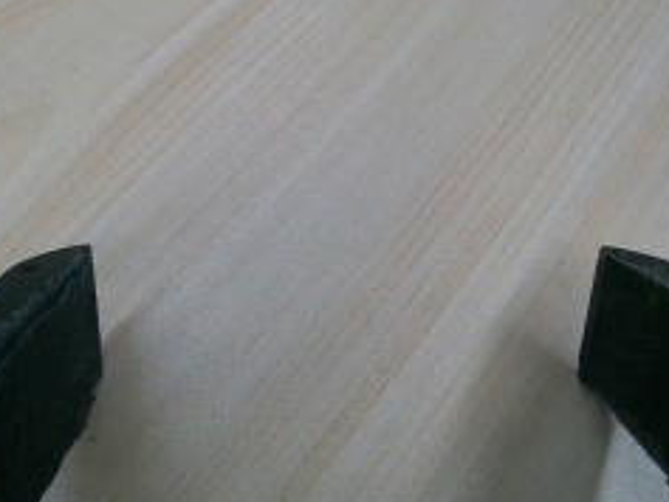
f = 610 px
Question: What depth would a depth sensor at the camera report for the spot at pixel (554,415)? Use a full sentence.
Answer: The spot at pixel (554,415) appears at a camera distance of 105 millimeters.

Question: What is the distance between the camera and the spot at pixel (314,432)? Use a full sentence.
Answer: The camera is separated from the spot at pixel (314,432) by 100 millimeters.

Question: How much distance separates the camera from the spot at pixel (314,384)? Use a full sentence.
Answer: The distance from the camera to the spot at pixel (314,384) is 104 millimeters.

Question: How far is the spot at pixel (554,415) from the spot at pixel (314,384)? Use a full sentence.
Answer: The real-world distance between the spot at pixel (554,415) and the spot at pixel (314,384) is approximately 40 millimeters.

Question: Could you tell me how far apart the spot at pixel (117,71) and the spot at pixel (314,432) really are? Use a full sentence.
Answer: The real-world distance between the spot at pixel (117,71) and the spot at pixel (314,432) is approximately 88 millimeters.

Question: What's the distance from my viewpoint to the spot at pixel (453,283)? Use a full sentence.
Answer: The spot at pixel (453,283) is at a depth of 114 millimeters.

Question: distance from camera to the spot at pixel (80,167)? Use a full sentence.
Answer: The spot at pixel (80,167) appears at a camera distance of 120 millimeters.

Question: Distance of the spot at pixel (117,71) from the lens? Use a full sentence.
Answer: The image puts the spot at pixel (117,71) at a depth of 131 millimeters.

